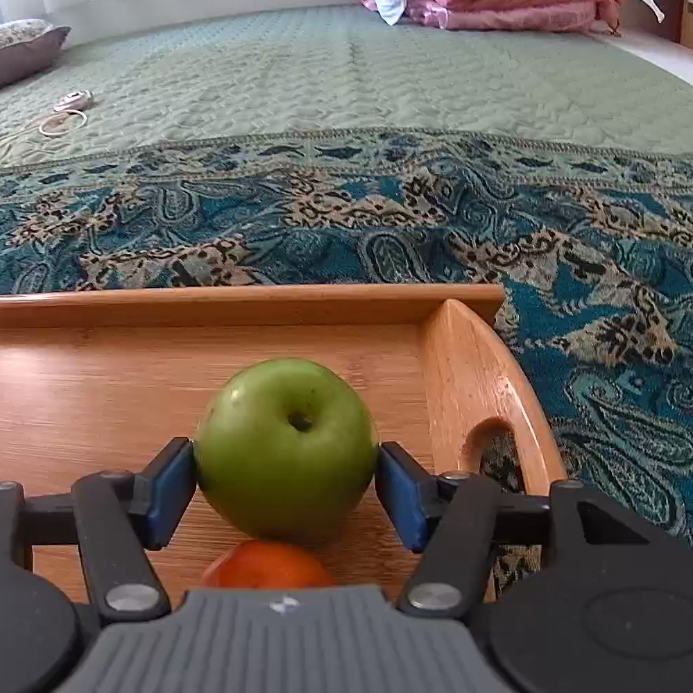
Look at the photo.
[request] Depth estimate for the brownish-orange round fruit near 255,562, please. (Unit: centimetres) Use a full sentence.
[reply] The range from the camera to the brownish-orange round fruit near 255,562 is 12.4 centimetres.
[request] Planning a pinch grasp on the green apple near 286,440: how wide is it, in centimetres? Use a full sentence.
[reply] The green apple near 286,440 is approximately 4.6 centimetres in width.
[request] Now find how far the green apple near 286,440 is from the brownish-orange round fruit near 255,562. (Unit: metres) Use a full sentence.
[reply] The actual distance between the brownish-orange round fruit near 255,562 and the green apple near 286,440 is close to 0.035 metres.
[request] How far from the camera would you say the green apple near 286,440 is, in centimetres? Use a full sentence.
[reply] Seen from the camera, the green apple near 286,440 lies at a depth of 12.3 centimetres.
